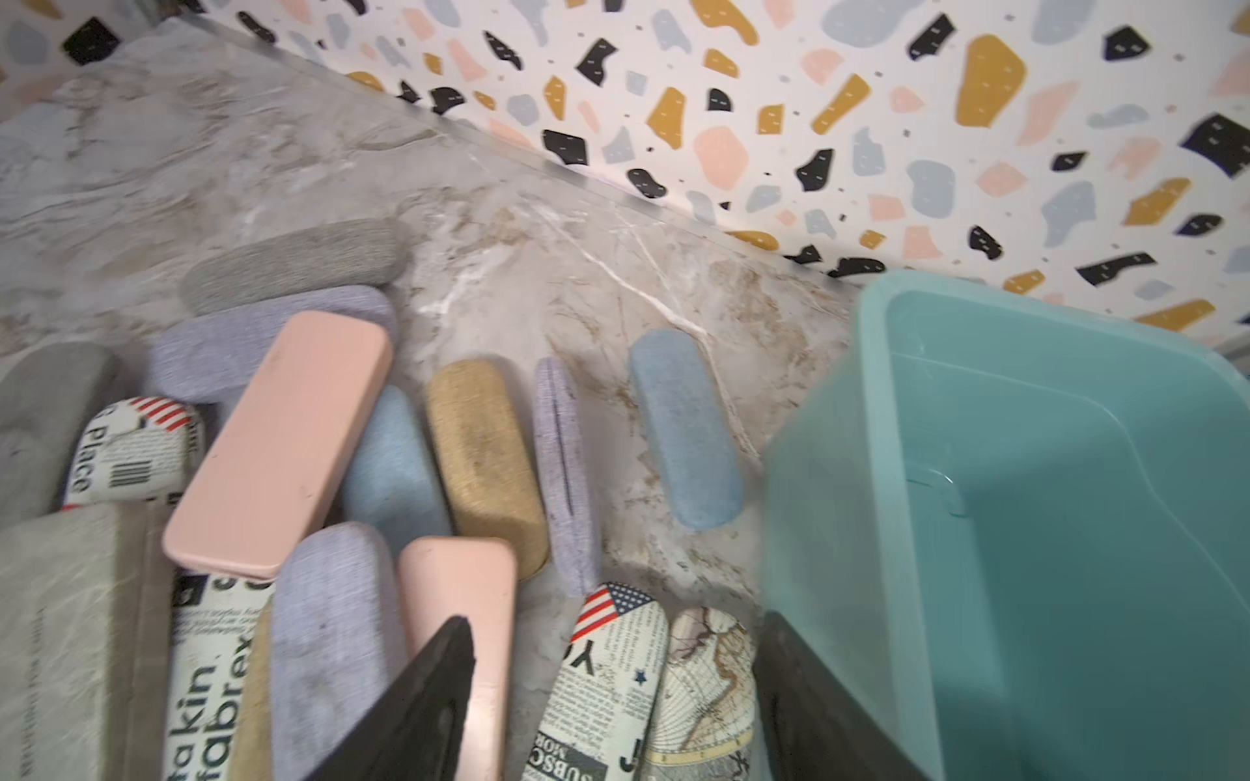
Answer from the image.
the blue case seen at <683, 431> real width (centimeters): 7
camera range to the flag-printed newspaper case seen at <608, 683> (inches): 10
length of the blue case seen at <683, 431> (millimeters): 156
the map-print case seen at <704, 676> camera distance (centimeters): 27
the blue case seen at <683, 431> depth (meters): 0.33
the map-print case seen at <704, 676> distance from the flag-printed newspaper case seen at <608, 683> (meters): 0.06
